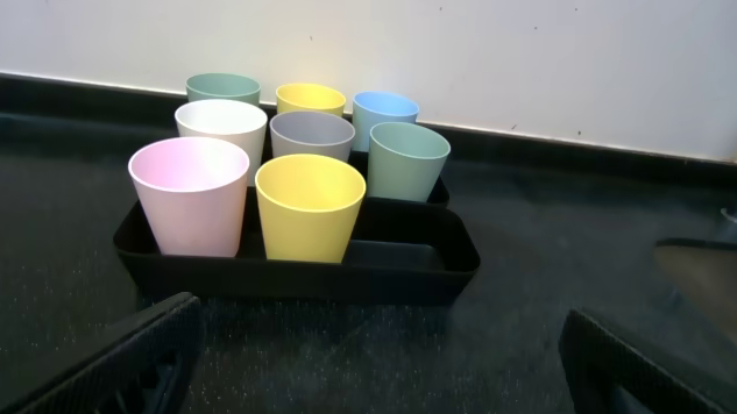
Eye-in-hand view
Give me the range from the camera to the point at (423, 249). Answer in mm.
350
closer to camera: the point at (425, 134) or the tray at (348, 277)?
tray at (348, 277)
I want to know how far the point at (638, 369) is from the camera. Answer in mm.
71
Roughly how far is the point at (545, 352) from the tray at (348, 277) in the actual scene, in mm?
156
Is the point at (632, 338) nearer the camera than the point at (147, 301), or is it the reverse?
point at (632, 338)
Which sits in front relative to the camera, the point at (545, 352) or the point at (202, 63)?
point at (545, 352)
